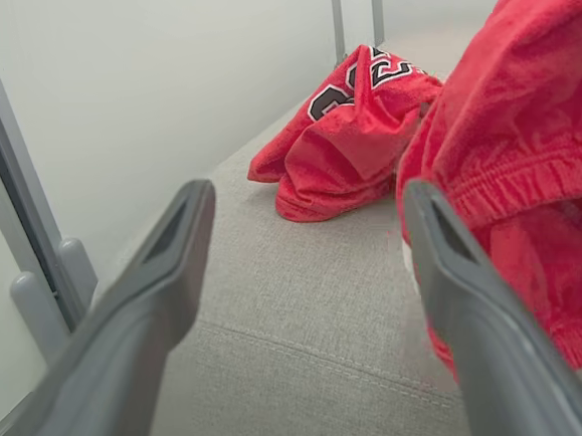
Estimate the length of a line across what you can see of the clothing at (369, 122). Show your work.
Real size ≈ 17.8 cm
Endpoints: (284, 216), (418, 69)
Apparent size = √((418 − 284)² + (216 − 69)²) = 199 px
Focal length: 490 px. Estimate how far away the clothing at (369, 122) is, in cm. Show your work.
Depth = focal length × real size ÷ apparent size = 490 × 17.8 ÷ 199 = 43.8 cm
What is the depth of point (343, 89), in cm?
42.3
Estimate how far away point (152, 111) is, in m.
0.843
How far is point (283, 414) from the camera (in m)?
0.351
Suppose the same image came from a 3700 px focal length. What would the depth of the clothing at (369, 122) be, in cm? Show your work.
Depth = focal length × real size ÷ apparent size = 3700 × 17.8 ÷ 199 = 331.0 cm
